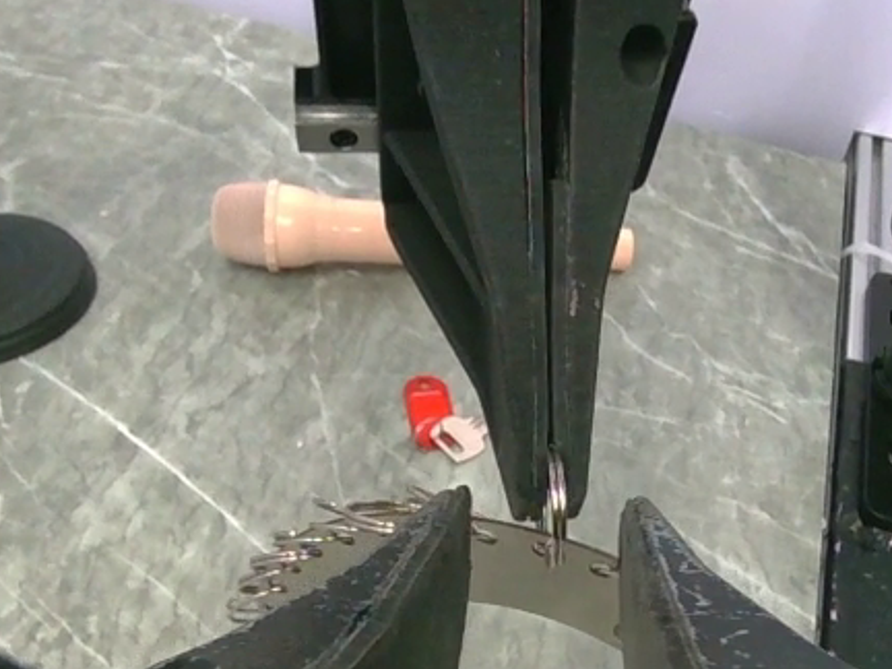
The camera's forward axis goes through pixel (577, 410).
Operator: Please provide the camera-relative position of the red-tagged key as an (x, y, z) triple in inches, using the convention x right, y down, z forward.
Robot: -3.1, -0.4, 17.8
